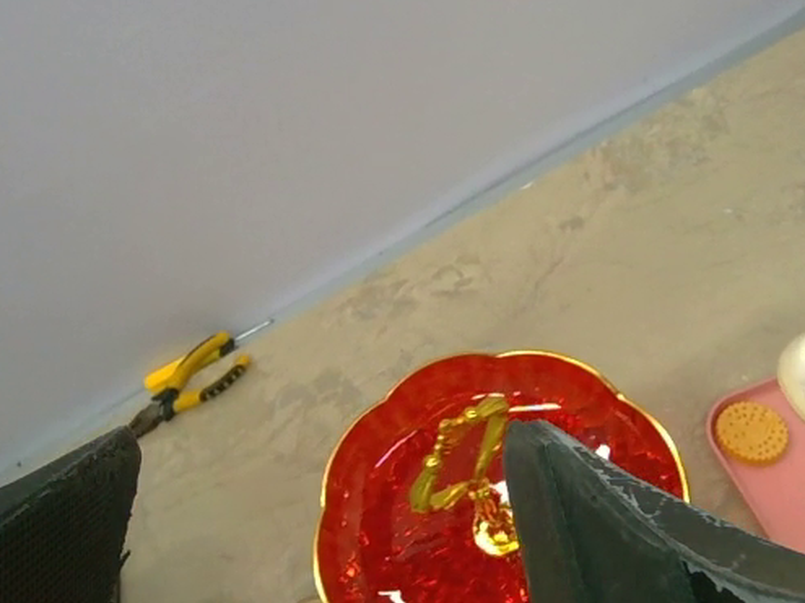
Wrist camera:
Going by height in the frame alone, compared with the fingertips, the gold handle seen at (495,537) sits lower.
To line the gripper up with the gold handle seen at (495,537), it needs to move 6.3 centimetres to the right.
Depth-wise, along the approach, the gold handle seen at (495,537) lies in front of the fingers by 5.5 centimetres.
